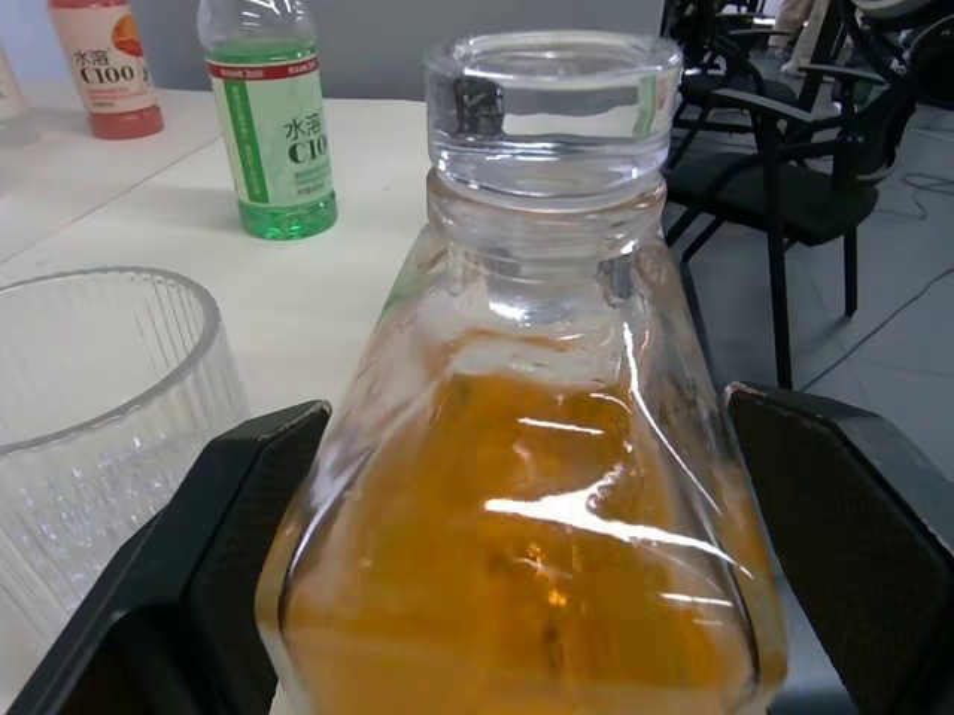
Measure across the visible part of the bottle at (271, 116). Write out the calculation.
Real size ≈ 5.9 cm
Edge pixels: (221, 123), (322, 110)
Apparent size = √((322 - 221)² + (123 - 110)²) = 102 px
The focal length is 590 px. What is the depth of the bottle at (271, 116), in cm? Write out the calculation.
Depth = focal length · real size / apparent size = 590 · 5.9 / 102 = 34.1 cm
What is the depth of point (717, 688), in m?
0.06
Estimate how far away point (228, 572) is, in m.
0.06
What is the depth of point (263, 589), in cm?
6.8
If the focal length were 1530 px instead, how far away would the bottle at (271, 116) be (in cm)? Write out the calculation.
Depth = focal length · real size / apparent size = 1530 · 5.9 / 102 = 88.5 cm
